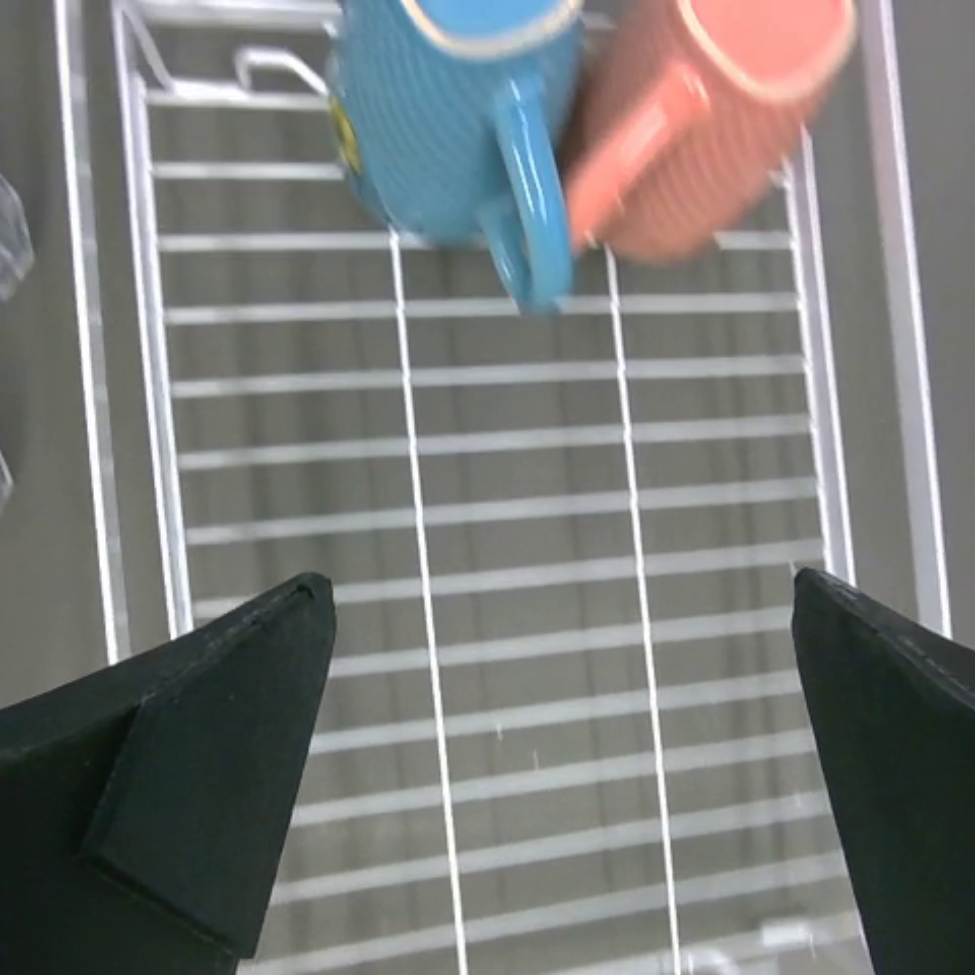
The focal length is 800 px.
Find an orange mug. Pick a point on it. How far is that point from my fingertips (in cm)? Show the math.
Where the fingertips would meet: pixel (559, 591), depth ≈ 14.9 cm
Orange mug: pixel (703, 90), depth ≈ 22.8 cm
Ahead = object depth − fingertip depth = 22.8 − 14.9 = 7.9 cm
Right of the fingertips ≈ 4.2 cm
Down from the fingertips ≈ -13.4 cm
Distance = √(ahead² + right² + down²) = √(7.9² + 4.2² + (-13.4)²) = 16.1 cm
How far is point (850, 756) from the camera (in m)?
0.118
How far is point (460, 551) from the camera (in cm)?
34.5
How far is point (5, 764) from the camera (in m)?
0.063
